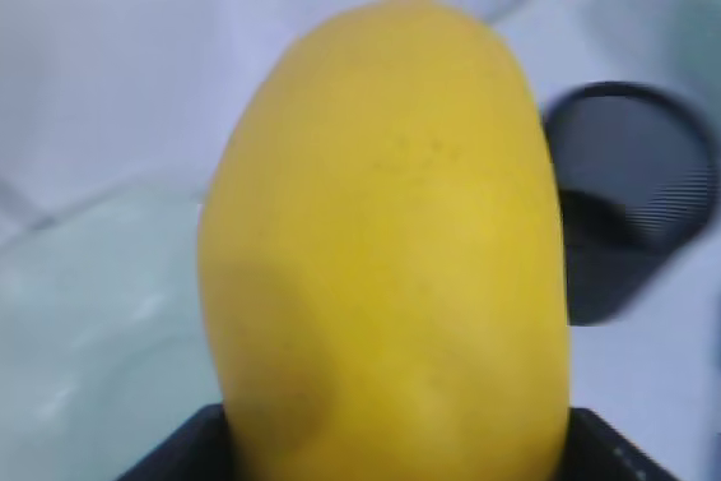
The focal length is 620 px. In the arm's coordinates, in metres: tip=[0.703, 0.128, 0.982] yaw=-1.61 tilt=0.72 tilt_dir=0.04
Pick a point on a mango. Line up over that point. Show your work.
Mango: at (387, 308)
Where the gripper would land: (392, 448)
Offset right in the picture ≈ 0.001 m
Offset up in the picture ≈ 0.013 m
Picture right, in the arm's axes = (cos(yaw), sin(yaw)) = (cos(-1.61), sin(-1.61)) = (-0.039, -0.999)
Picture up, in the arm's axes = (-sin(yaw), cos(yaw)) = (0.999, -0.039)
Move = offset right × picture right + offset up × picture up = 0.001 × (-0.039, -0.999) + 0.013 × (0.999, -0.039) = (0.013, -0.002) m
Goal = tip + move = (0.703, 0.128) + (0.013, -0.002) = (0.716, 0.126) m
Distance to move = √(0.013² + (-0.002)²) = 0.013 m
Lined up already (within 0.02 m)? 0.013 < 0.02, so yes
